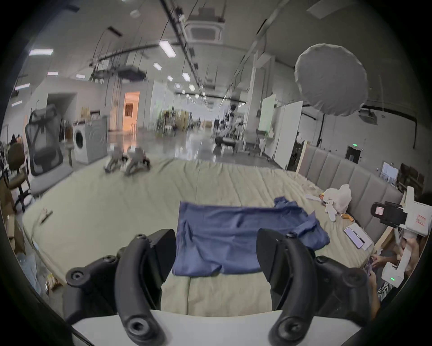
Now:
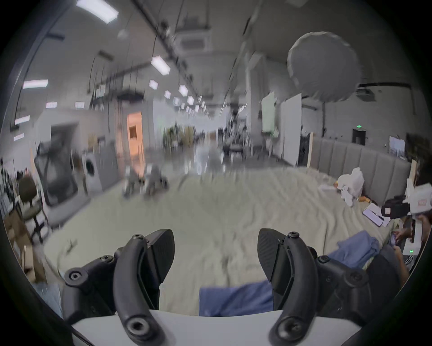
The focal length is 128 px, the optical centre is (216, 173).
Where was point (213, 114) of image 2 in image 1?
[212, 104]
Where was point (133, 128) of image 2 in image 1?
[130, 105]
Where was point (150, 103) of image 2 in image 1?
[150, 84]
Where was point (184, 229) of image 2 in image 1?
[156, 214]
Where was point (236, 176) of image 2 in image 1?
[221, 168]
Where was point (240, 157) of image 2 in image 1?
[231, 151]
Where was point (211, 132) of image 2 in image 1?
[207, 121]
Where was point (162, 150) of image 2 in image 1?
[155, 131]
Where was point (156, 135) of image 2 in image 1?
[151, 116]
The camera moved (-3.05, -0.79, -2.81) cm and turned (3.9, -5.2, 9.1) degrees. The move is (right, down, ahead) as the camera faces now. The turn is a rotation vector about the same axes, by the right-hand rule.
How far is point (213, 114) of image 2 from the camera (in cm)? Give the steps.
Match in image 1: (212, 104)
Lens distortion: too large to triangulate
Estimated depth ≈ 703.2 cm
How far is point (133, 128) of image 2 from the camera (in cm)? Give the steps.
Match in image 1: (130, 105)
Lens distortion: too large to triangulate
Estimated depth ≈ 602.3 cm
